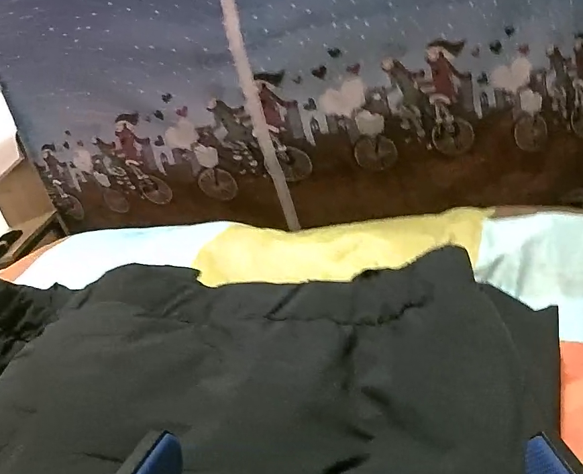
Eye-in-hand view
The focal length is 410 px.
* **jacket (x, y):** column 292, row 386
